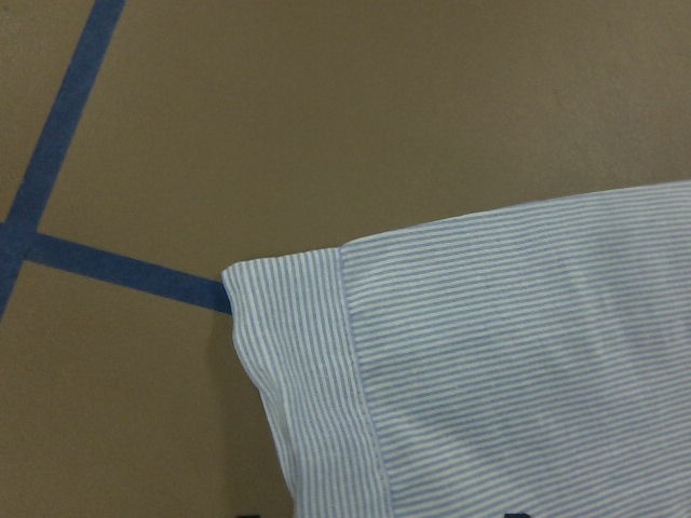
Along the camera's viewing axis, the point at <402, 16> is 20.7 centimeters out.
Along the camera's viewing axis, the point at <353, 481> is 16.2 centimeters out.
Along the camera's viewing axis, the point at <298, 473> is 15.8 centimeters out.
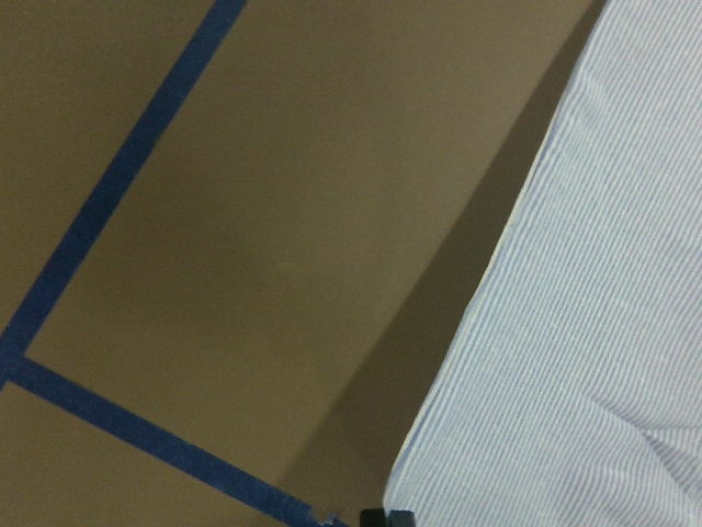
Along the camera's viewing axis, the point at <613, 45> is 21.0 centimeters out.
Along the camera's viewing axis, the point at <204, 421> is 18.4 centimeters out.
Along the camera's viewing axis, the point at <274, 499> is 18.7 centimeters out.
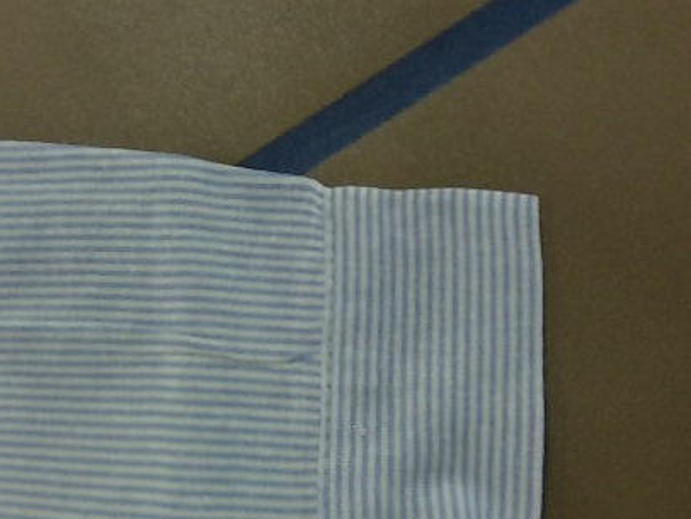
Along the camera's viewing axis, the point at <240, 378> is 16.5 centimeters out.
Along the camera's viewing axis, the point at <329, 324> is 16.5 centimeters out.
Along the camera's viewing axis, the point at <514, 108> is 16.9 centimeters out.
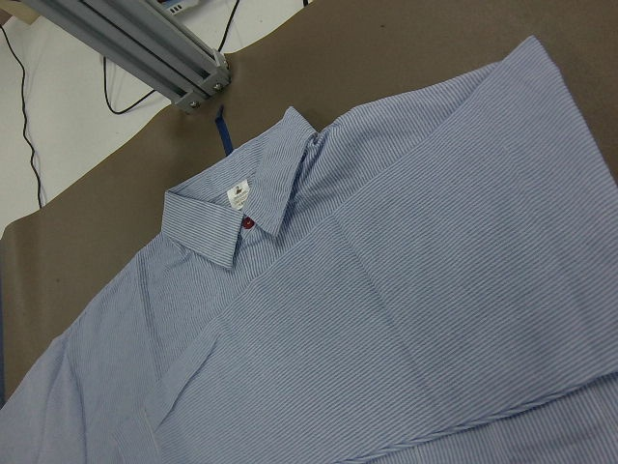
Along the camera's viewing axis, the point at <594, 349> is 26.2 centimeters out.
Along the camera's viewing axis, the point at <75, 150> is 77.8 centimeters out.
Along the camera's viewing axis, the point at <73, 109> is 81.2 centimeters out.
